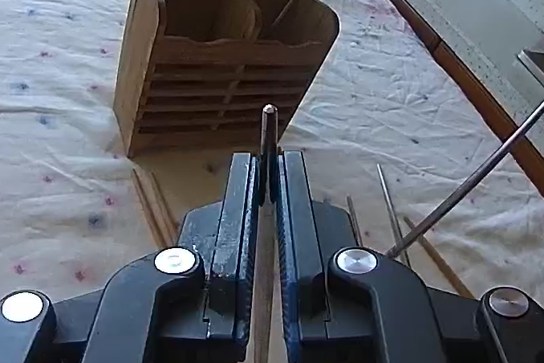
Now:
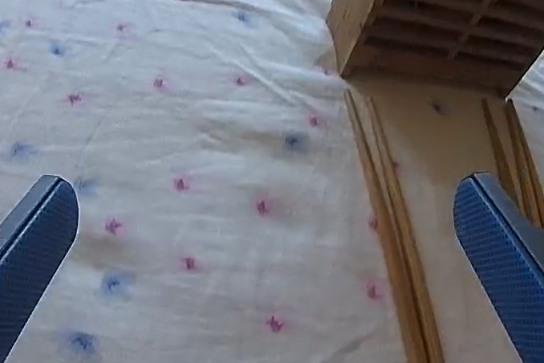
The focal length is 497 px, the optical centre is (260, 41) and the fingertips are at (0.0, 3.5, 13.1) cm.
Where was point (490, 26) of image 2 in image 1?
[242, 100]
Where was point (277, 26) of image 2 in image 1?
[72, 123]
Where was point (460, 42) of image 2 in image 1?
[219, 117]
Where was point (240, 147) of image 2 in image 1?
[56, 232]
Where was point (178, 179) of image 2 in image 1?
[17, 265]
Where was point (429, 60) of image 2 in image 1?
[197, 133]
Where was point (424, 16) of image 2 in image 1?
[182, 105]
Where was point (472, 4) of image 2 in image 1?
[222, 89]
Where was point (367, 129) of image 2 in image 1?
[151, 199]
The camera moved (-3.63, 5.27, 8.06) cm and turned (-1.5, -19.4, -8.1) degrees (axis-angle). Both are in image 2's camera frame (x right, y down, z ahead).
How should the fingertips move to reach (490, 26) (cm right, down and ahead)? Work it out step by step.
Same point in image 1: (242, 100)
Lens distortion: too large to triangulate
Depth by eye ≈ 29.0 cm
Right of the camera ≈ 14.5 cm
Down from the camera ≈ -1.0 cm
Offset = (right, down, depth) − fingertips = (14.5, -1.0, 29.0) − (0.0, 3.5, 13.1) = (14.5, -4.5, 15.9) cm
Between the fingers? no
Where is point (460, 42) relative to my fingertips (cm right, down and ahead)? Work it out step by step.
Same point in image 1: (219, 117)
Lens distortion: too large to triangulate
Depth by eye ≈ 29.7 cm
Right of the camera ≈ 12.7 cm
Down from the camera ≈ 0.1 cm
Offset = (right, down, depth) − fingertips = (12.7, 0.1, 29.7) − (0.0, 3.5, 13.1) = (12.7, -3.4, 16.6) cm
Between the fingers? no
